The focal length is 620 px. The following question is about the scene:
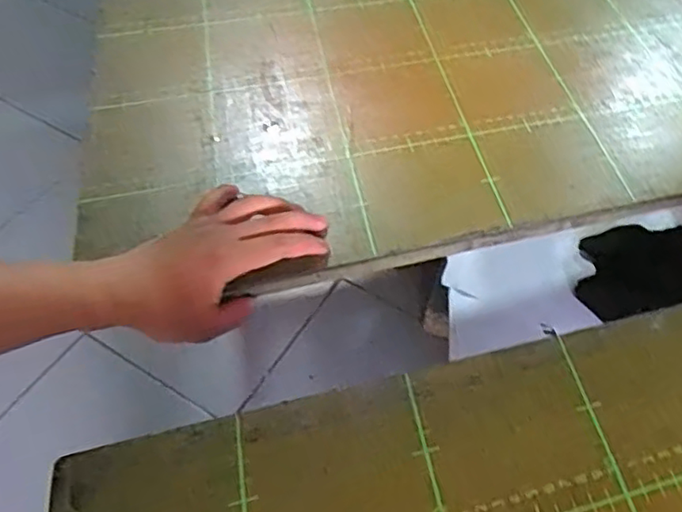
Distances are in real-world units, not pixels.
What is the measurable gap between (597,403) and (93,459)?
29.0cm

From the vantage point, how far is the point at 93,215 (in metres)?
0.49

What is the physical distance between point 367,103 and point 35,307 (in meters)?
0.29

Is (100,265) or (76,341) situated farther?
(76,341)

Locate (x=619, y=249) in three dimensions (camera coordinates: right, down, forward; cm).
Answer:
(37.4, -0.8, 79.8)

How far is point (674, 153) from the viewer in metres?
0.47

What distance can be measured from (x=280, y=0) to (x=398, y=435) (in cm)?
45.1

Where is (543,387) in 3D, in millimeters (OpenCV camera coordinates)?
(125, 80, 380)

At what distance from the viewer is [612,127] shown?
19.31 inches

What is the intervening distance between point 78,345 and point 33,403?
133 mm

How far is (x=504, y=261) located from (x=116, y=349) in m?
0.90

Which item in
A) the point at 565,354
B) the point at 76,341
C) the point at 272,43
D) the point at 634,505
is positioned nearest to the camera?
the point at 634,505

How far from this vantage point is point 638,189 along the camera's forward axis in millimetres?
453

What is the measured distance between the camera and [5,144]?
1.80 metres

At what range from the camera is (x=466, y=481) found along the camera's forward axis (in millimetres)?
359

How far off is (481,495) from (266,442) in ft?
0.41

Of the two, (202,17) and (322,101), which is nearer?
(322,101)

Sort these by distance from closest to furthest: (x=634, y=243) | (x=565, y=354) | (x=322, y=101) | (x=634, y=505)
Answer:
(x=634, y=505)
(x=565, y=354)
(x=322, y=101)
(x=634, y=243)

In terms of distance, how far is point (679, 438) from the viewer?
1.173ft

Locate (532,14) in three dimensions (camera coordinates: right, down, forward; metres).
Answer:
(0.188, -0.237, 0.571)

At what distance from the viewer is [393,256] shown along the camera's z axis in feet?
1.46

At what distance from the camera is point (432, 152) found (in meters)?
0.49

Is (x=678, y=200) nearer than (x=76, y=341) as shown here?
Yes
